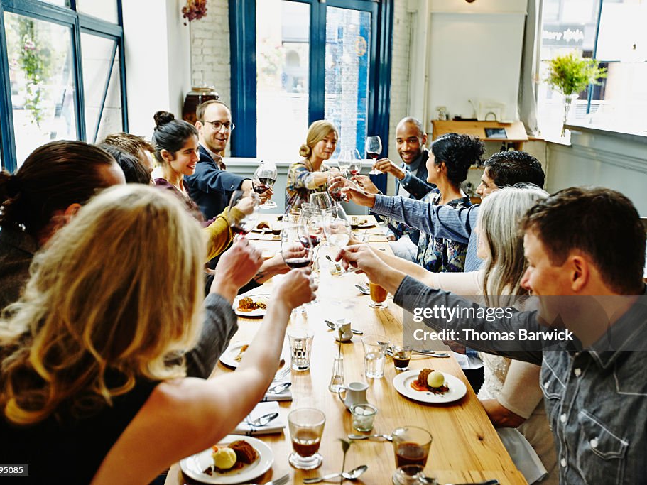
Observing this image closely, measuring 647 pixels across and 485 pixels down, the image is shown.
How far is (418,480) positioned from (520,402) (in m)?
0.65

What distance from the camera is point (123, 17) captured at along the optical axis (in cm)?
498

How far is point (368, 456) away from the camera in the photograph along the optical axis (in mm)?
1401

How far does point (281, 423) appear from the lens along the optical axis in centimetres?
152

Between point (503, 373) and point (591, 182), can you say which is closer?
point (503, 373)

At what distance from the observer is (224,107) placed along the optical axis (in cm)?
427

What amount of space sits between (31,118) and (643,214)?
5.01 meters

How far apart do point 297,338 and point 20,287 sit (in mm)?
777

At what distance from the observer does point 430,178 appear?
3.46 metres

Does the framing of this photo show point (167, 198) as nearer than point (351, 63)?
Yes

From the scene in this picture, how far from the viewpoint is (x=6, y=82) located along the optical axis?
9.67 ft

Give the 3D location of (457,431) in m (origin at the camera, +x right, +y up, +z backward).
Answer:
(0.34, -0.48, -1.53)

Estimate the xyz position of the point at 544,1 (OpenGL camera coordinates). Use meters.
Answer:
(2.72, 2.97, -7.44)

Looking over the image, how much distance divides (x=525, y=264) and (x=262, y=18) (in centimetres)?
532

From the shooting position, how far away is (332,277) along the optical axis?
2910 mm

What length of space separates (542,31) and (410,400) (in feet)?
22.9

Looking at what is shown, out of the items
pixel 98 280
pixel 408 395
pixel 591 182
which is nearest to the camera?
pixel 98 280

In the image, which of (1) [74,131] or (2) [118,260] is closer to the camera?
(2) [118,260]

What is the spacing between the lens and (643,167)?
5.36 m

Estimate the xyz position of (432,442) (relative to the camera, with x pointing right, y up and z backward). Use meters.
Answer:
(0.26, -0.48, -1.44)

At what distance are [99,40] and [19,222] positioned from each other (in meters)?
3.57

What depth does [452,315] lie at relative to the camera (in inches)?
72.1

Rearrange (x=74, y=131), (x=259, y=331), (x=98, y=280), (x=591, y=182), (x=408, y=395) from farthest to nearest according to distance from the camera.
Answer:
(x=591, y=182) > (x=74, y=131) > (x=408, y=395) > (x=259, y=331) > (x=98, y=280)
